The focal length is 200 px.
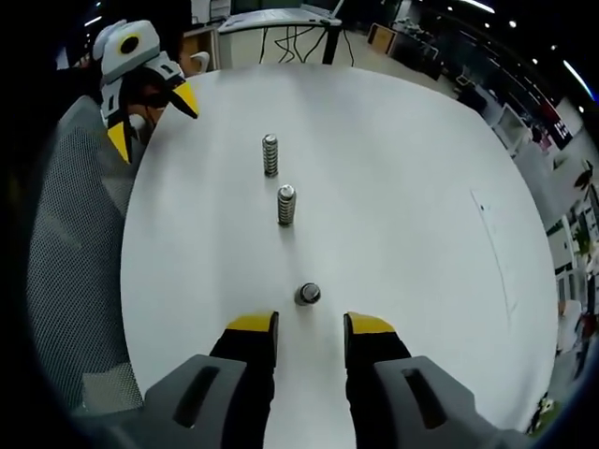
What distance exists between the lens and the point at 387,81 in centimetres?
42.5

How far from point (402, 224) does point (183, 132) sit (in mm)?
358

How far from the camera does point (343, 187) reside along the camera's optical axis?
0.24 metres

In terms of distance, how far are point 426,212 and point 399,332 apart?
0.17m

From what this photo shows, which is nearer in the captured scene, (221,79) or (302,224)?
(302,224)

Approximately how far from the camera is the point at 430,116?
381 mm

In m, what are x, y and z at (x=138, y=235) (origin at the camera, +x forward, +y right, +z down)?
(0.179, -0.208, 0.008)

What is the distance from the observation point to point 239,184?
0.22 m

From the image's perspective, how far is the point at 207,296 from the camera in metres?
0.17

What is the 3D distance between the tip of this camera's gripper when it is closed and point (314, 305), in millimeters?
56

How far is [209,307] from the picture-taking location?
0.541 feet

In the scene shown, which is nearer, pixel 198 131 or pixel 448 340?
pixel 448 340

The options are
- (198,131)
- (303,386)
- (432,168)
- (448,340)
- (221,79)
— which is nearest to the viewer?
(303,386)

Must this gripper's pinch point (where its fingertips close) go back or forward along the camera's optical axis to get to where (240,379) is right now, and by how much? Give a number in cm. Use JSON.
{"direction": "back", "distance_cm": 7.6}

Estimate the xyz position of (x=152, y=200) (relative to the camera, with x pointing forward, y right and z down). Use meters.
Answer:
(0.199, -0.203, -0.036)

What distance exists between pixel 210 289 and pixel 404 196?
264mm

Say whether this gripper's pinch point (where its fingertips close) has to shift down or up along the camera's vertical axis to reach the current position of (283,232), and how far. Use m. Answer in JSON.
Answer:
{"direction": "up", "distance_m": 0.058}

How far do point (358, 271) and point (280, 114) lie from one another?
0.875ft

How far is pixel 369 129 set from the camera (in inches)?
11.75

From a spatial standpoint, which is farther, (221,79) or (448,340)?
(221,79)

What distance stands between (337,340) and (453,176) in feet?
1.14

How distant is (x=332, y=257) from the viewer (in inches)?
7.94

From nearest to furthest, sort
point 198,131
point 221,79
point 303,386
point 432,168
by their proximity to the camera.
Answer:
point 303,386 < point 198,131 < point 432,168 < point 221,79

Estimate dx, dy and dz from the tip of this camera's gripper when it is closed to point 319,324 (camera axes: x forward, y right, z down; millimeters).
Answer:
(48, 8, 29)

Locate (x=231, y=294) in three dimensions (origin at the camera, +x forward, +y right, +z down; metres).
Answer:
(0.174, -0.073, 0.063)

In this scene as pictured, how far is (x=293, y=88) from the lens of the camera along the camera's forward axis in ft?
1.08

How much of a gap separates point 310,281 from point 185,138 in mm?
278
